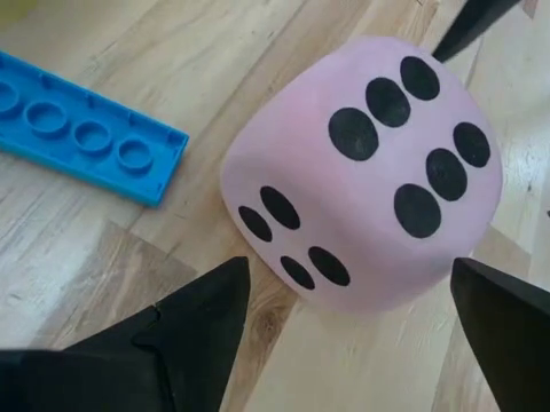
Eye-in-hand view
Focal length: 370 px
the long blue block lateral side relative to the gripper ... left
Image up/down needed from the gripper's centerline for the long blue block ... up
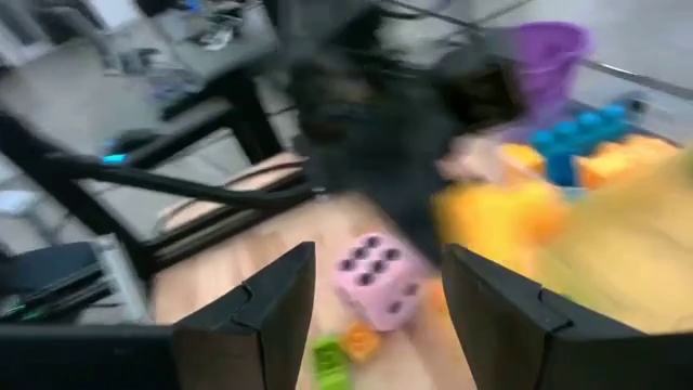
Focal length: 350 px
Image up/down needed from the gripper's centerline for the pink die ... down
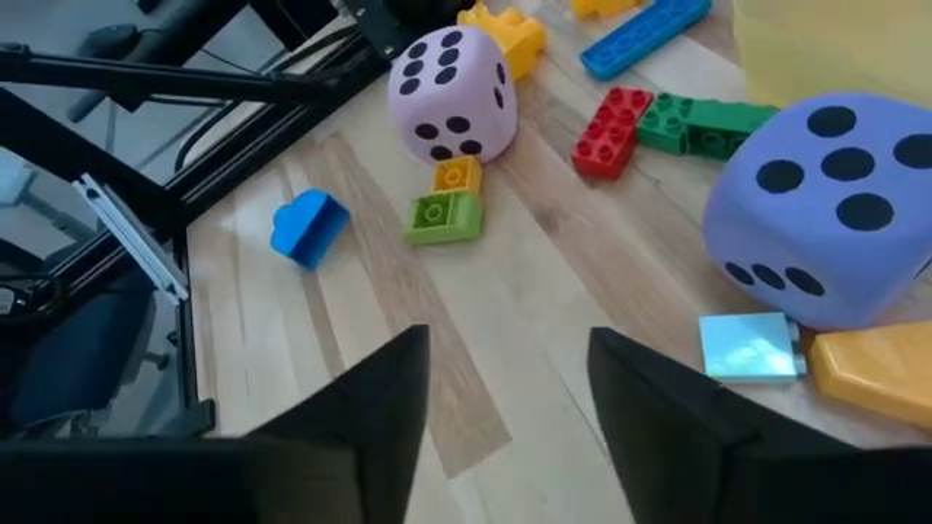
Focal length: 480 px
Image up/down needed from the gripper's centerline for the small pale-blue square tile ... down
